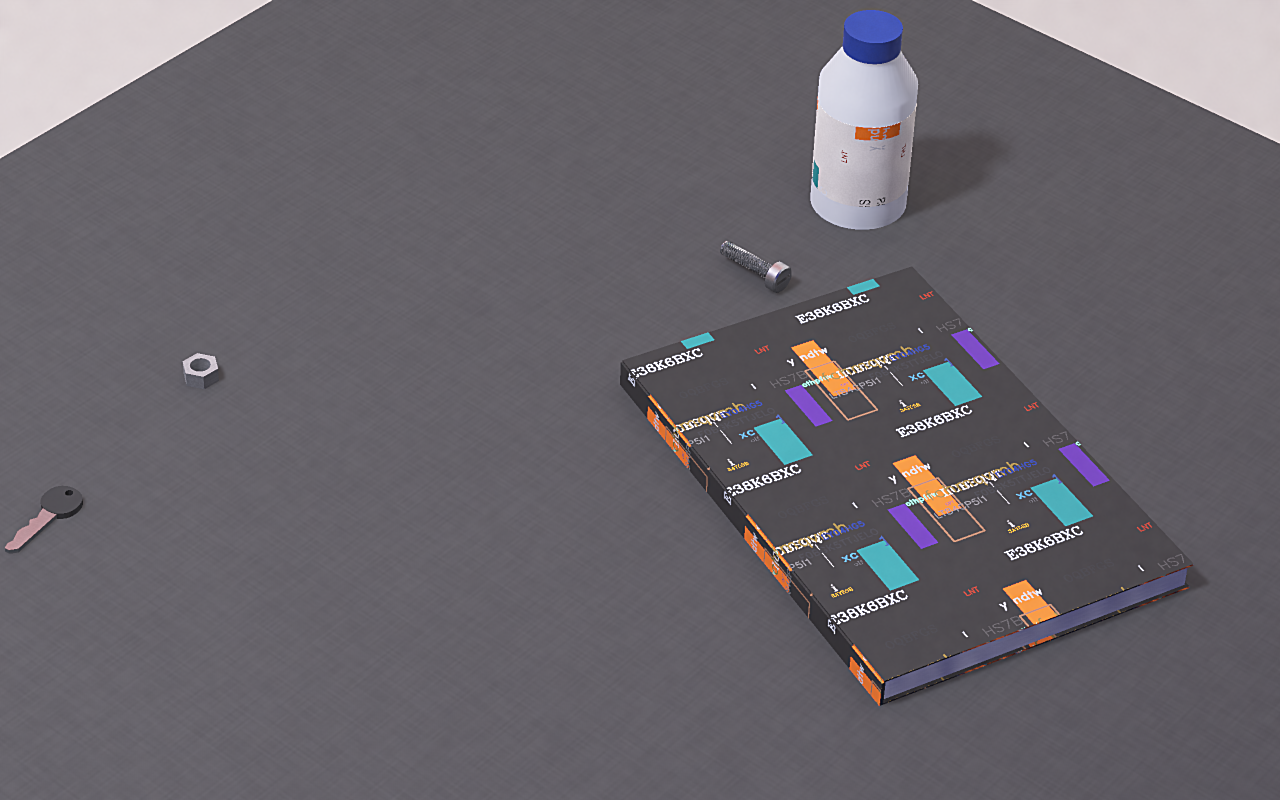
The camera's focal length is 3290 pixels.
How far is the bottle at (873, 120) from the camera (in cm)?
173.0
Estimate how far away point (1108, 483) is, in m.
1.564
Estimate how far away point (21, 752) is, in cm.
143.5
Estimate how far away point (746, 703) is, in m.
1.469
